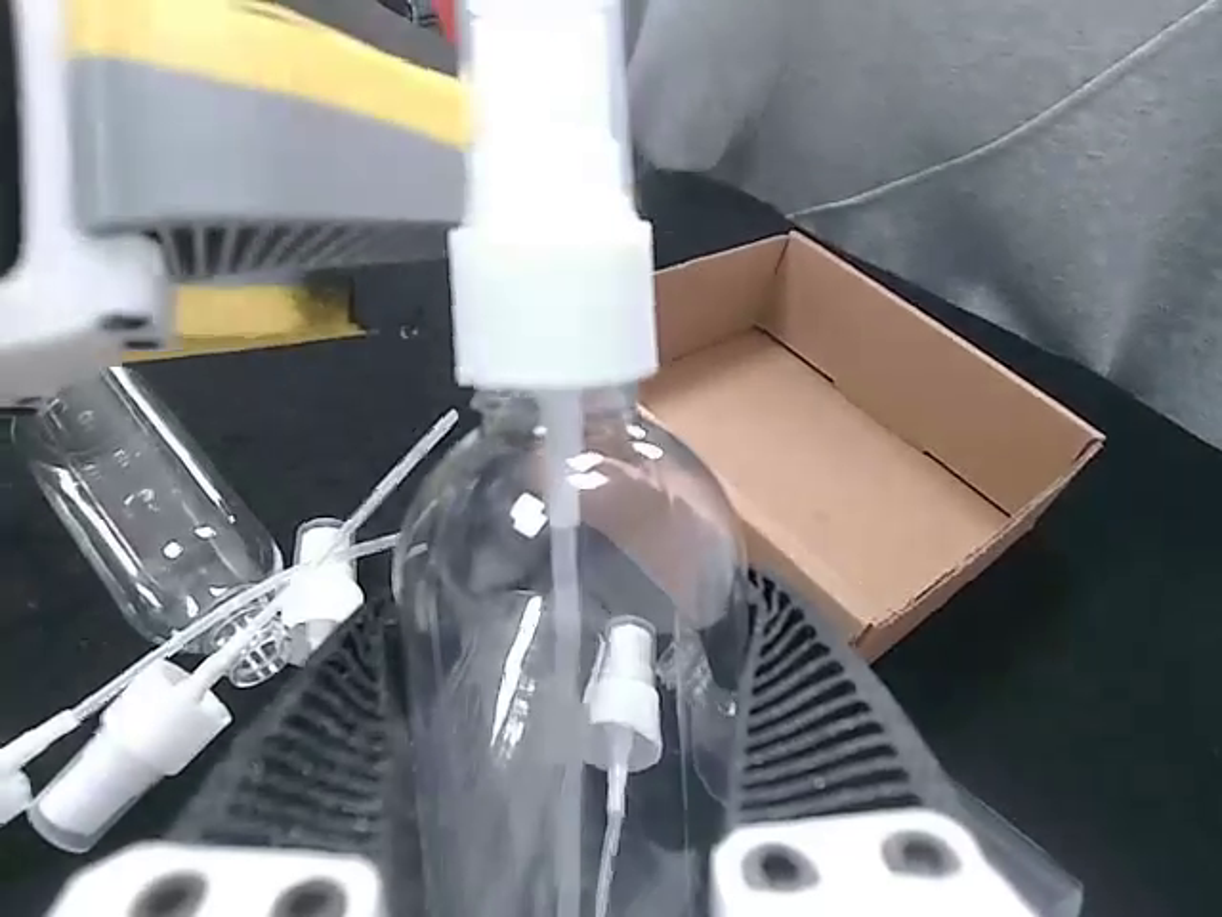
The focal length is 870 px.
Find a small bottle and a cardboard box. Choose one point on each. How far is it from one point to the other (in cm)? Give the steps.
Small bottle: pixel (163, 530), depth ≈ 23.5 cm
Cardboard box: pixel (881, 453), depth ≈ 34.2 cm
Gap across the image ≈ 22.9 cm
Depth gap = 34.2 - 23.5 = 10.7 cm
Distance = √(gap across the image² + depth gap²) = √(22.9² + 10.7²) = 25.3 cm
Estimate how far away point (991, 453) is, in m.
0.337
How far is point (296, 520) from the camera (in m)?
0.268
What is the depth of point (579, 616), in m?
0.093
